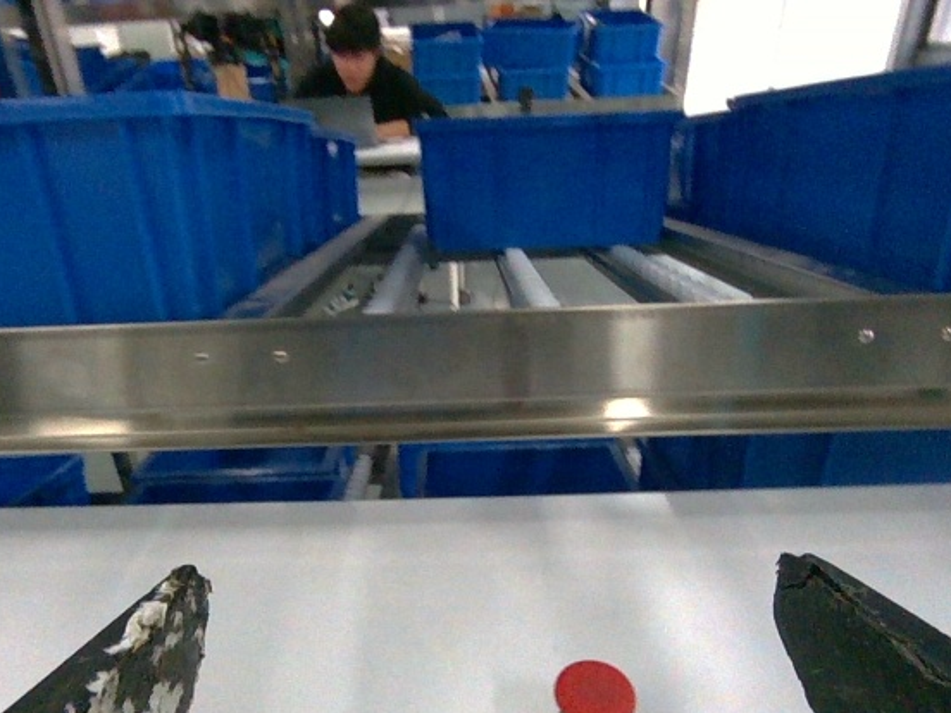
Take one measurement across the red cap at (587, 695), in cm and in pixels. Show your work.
Real size ≈ 3.7 cm
Edges: (555, 695), (634, 695)
Size in pixels = 634 − 555 = 79 px
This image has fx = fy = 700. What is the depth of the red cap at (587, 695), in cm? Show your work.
Depth = focal length × real size ÷ size in pixels = 700 × 3.7 ÷ 79 = 32.8 cm
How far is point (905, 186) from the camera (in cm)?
55.7
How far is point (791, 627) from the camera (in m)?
0.101
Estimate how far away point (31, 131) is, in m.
0.450
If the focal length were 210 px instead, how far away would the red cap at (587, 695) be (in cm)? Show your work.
Depth = focal length × real size ÷ size in pixels = 210 × 3.7 ÷ 79 = 9.8 cm
